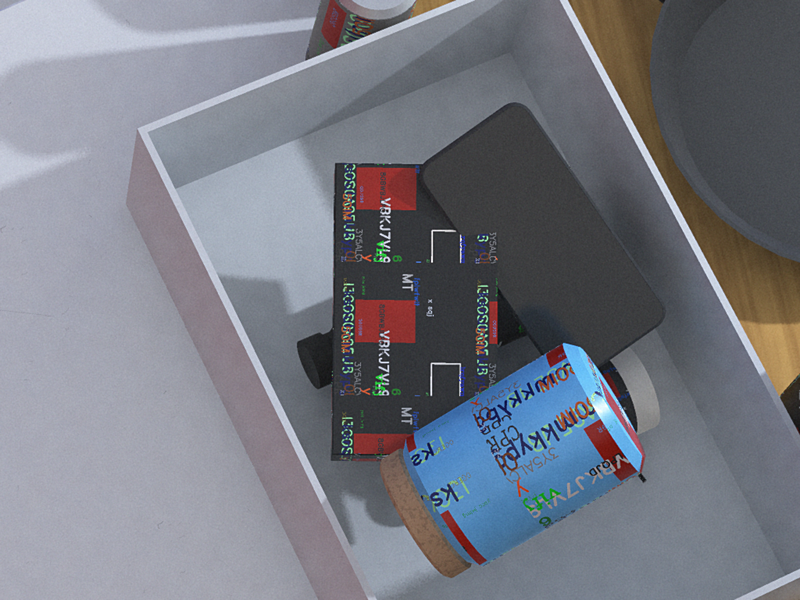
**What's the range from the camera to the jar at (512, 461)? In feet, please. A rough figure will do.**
5 feet

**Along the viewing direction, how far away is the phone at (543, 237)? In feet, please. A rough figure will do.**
6 feet

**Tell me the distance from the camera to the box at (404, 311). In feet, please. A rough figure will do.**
6 feet

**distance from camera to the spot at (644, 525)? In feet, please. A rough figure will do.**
6 feet

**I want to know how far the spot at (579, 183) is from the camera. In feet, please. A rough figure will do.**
6 feet

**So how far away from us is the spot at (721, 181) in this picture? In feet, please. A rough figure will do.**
6 feet

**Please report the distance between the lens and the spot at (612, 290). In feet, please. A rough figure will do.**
6 feet

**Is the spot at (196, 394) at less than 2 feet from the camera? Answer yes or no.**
no

